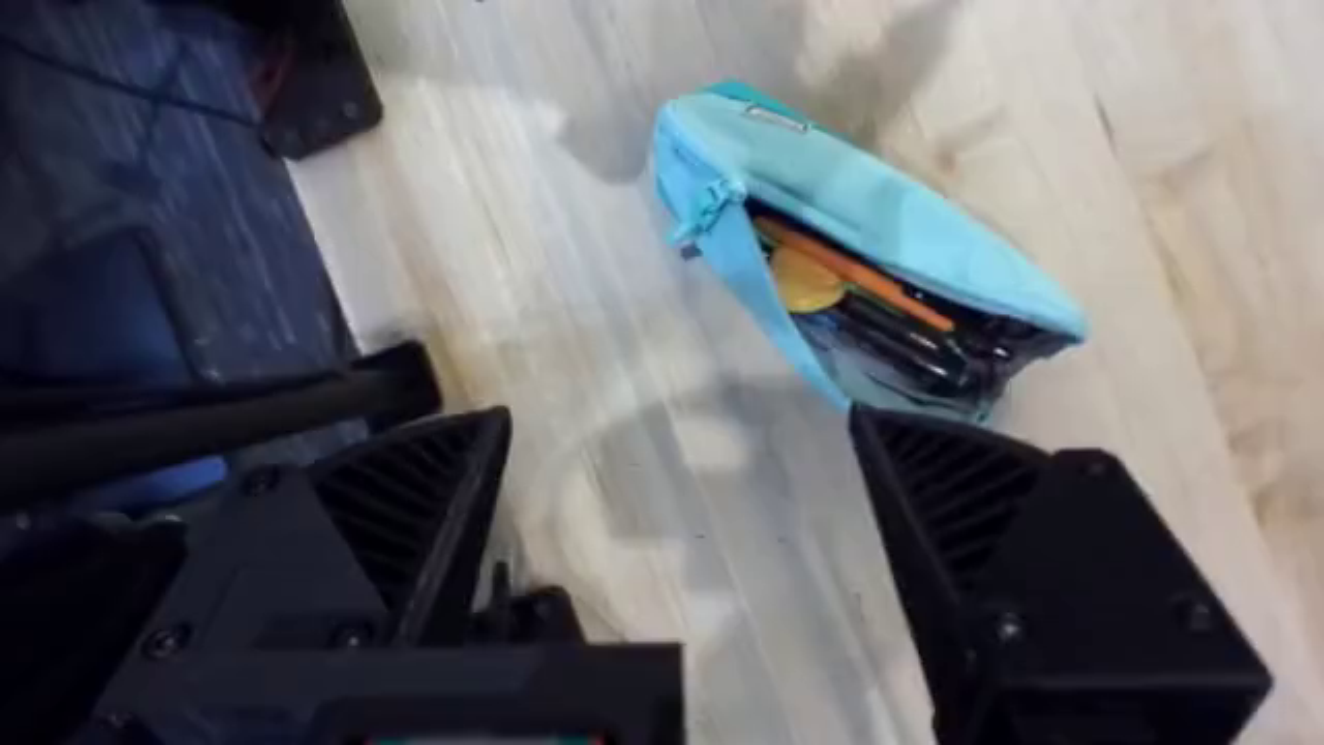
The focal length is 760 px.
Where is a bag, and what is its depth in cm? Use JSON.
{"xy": [859, 207], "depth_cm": 35.2}
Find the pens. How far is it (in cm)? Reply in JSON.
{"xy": [867, 280], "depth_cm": 38.1}
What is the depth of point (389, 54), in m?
0.45
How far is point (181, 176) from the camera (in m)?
1.39
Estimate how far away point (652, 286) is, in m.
0.44
